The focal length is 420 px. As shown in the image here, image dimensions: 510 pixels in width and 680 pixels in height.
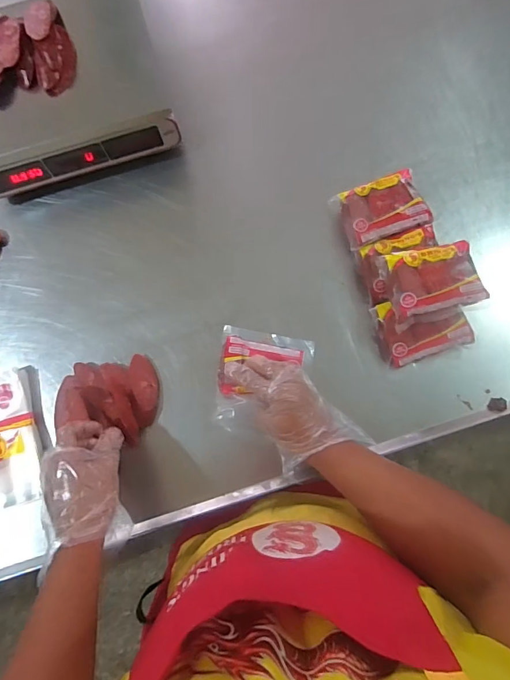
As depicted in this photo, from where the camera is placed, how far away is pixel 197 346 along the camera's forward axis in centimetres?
69.2

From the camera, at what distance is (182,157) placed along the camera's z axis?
0.748 metres

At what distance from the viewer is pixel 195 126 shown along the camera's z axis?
76.1 centimetres

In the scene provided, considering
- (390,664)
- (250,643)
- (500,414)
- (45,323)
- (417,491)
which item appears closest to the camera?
(390,664)

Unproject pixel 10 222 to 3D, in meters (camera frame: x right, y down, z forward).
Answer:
(-0.428, -0.206, 0.740)

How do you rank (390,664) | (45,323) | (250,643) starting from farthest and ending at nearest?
(45,323) → (250,643) → (390,664)

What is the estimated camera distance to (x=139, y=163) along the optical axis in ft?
2.464

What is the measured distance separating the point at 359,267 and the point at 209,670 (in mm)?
550

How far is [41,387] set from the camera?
679mm

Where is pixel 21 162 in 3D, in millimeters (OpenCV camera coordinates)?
(-367, -278, 662)

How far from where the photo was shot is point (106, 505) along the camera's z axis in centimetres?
52.2

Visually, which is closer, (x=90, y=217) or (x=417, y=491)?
(x=417, y=491)

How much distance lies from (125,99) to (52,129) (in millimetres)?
137

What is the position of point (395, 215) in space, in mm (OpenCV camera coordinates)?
(223, -197, 656)

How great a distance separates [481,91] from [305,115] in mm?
321

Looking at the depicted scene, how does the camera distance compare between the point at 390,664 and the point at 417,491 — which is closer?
the point at 390,664

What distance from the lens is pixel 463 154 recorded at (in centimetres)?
70.5

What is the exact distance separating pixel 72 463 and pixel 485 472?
1.358 m

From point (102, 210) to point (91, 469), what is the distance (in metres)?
0.440

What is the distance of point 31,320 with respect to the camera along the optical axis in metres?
0.719

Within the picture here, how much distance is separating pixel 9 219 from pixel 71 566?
58.1 cm

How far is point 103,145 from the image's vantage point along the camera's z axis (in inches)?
26.81
